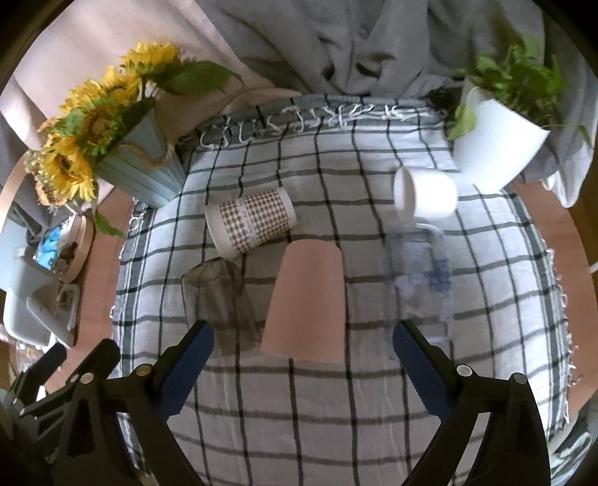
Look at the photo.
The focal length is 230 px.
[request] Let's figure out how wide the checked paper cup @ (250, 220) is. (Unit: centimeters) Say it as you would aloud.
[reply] Six centimetres.
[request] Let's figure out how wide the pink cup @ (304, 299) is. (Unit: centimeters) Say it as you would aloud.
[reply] Seven centimetres.
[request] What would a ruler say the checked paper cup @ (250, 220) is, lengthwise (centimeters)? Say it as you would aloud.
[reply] Nine centimetres.
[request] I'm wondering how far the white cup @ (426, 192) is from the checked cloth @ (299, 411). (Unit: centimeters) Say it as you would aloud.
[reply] Twenty-six centimetres.
